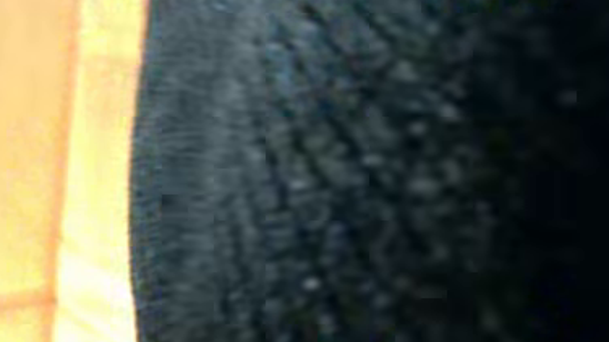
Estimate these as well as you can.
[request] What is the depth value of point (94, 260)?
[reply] 19.0 inches
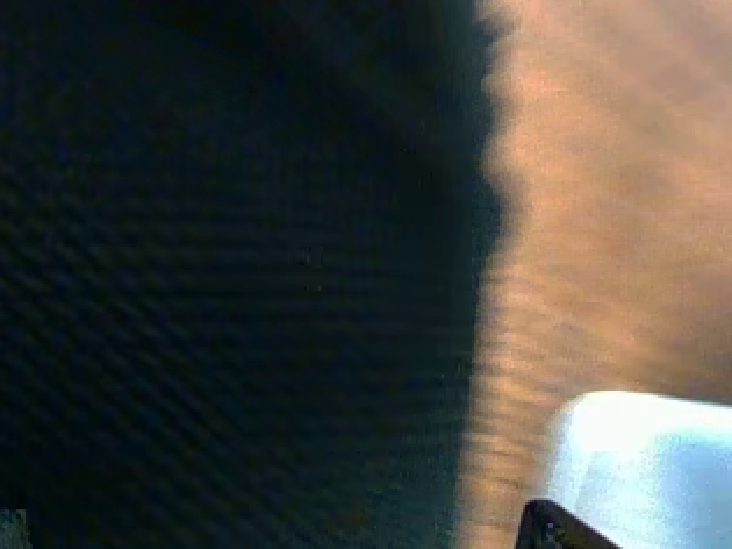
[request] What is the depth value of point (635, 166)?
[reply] 8.7 inches
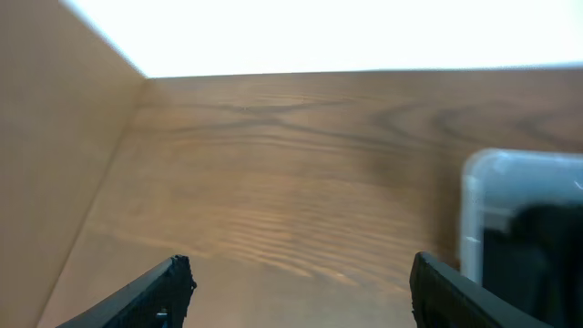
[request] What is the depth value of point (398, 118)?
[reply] 18.3 inches
